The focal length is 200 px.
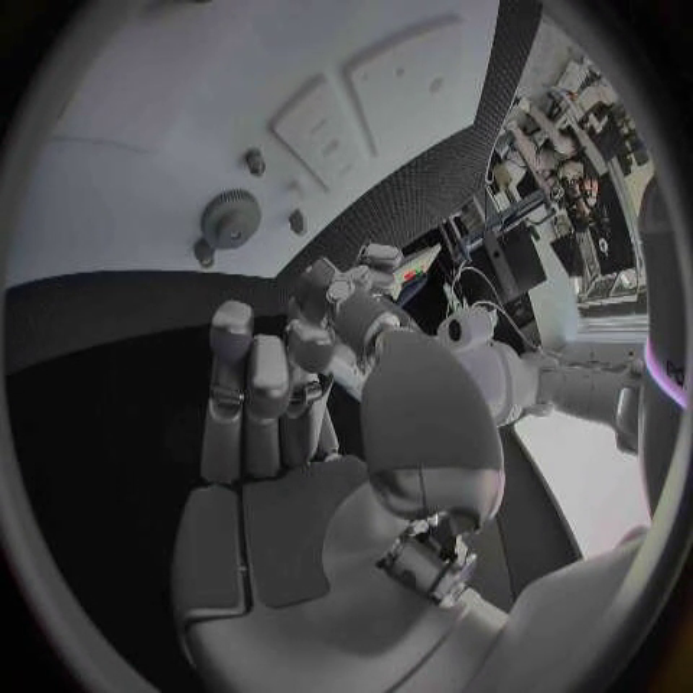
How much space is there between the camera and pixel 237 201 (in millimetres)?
140

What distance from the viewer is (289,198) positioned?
189 millimetres

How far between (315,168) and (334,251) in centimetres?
22.0

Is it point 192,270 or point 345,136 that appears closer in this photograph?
point 345,136

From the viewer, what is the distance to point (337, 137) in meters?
0.140

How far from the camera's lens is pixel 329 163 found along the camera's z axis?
0.166 metres

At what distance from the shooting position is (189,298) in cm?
23.0

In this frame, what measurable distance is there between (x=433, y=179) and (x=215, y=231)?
0.355 m

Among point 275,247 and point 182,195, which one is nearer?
point 182,195

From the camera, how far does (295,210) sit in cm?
21.1

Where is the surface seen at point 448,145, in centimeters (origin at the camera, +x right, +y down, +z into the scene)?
(16.0, -24.1, 20.6)

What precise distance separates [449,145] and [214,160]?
308mm

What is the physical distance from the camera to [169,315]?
0.225m

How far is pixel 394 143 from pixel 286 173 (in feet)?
0.426

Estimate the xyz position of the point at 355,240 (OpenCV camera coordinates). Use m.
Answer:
(0.031, -0.176, 0.382)

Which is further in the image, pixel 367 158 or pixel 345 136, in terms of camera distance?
pixel 367 158

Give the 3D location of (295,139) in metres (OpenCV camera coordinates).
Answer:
(-0.037, -0.135, 0.122)

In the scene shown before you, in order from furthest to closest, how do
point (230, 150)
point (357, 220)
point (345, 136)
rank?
point (357, 220), point (345, 136), point (230, 150)

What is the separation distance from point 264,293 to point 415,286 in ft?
5.199

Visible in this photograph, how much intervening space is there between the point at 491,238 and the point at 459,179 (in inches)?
32.93

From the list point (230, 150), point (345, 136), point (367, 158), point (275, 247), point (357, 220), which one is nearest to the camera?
point (230, 150)

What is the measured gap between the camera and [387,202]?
305mm

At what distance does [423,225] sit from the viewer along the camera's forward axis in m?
0.485
